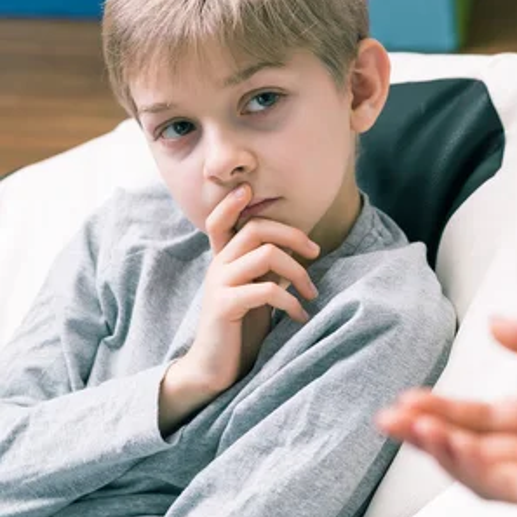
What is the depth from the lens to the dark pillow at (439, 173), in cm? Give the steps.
Edge pixels: (478, 80), (389, 217)
Actual size across the line of sight ≈ 10.4 cm
Size in pixels = √((478 − 389)² + (217 − 80)²) = 163 px
Focal length ≈ 2240 px
Distance = focal length × actual size / size in pixels = 2240 × 10.4 / 163 = 142.9 cm
